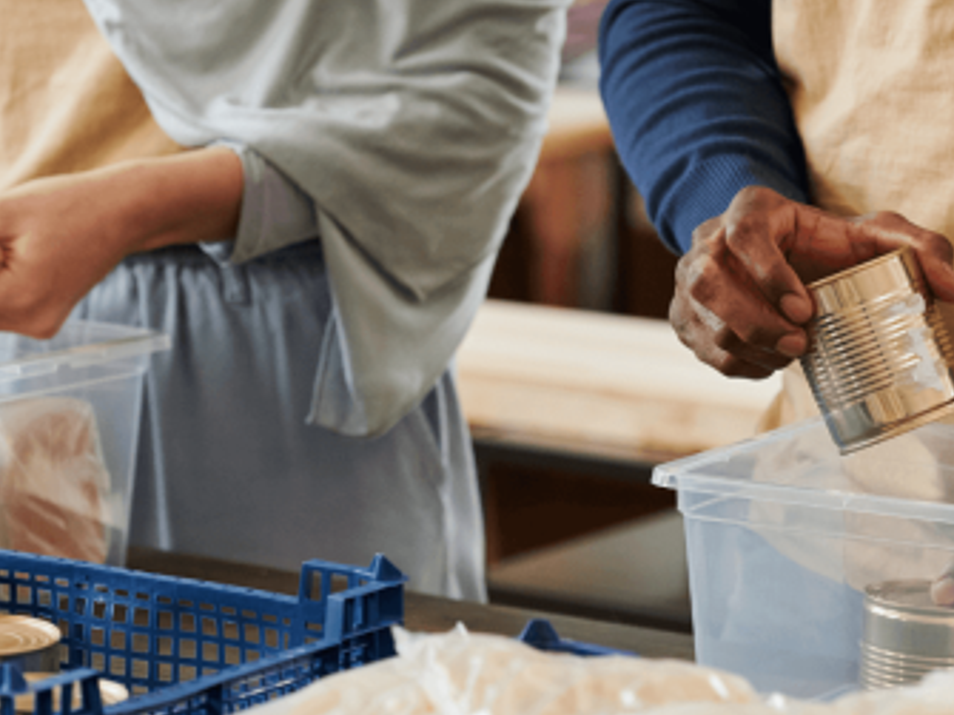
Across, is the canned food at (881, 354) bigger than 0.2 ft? yes
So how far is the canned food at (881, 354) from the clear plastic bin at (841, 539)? 0.4 ft
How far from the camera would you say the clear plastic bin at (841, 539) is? 4.1 ft
